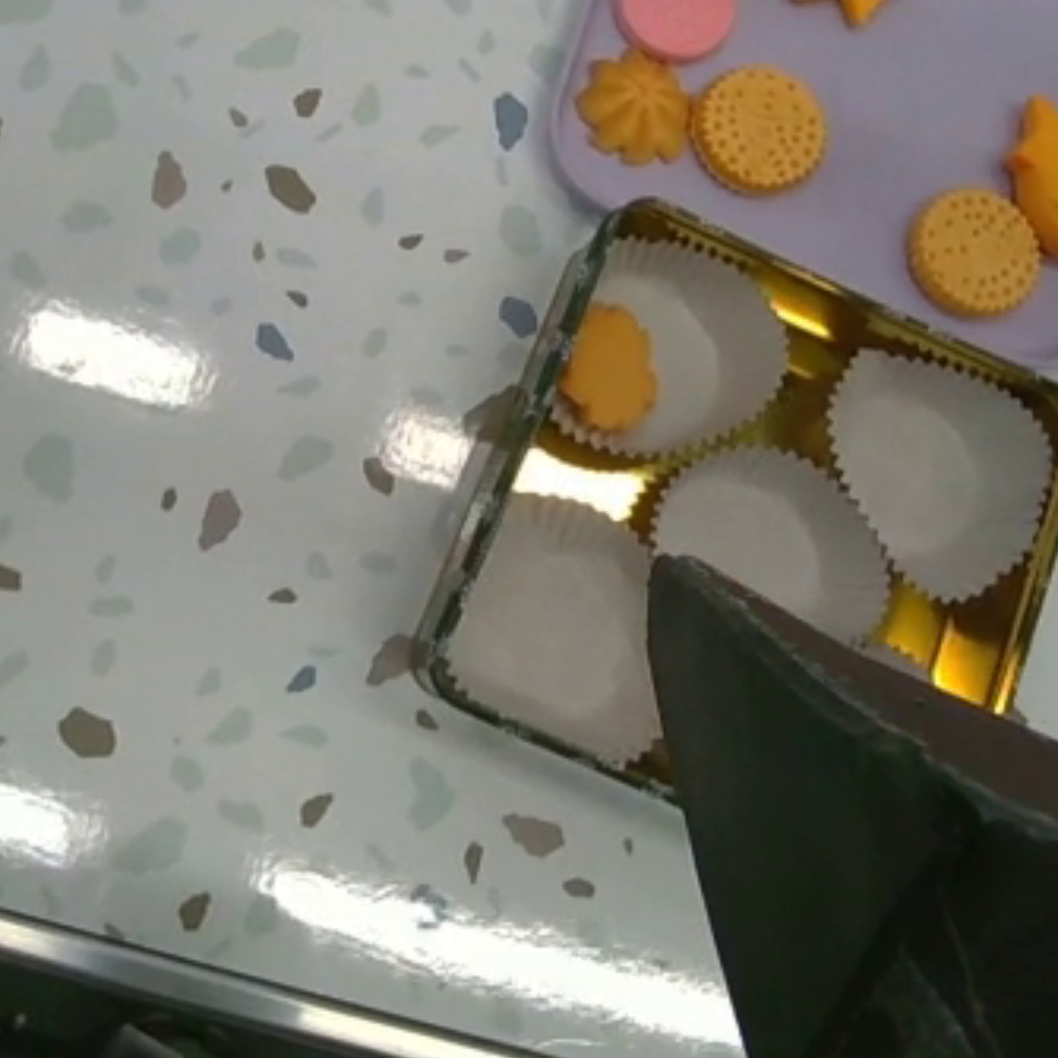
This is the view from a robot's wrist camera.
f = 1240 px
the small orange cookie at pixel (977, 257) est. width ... 4.8 cm
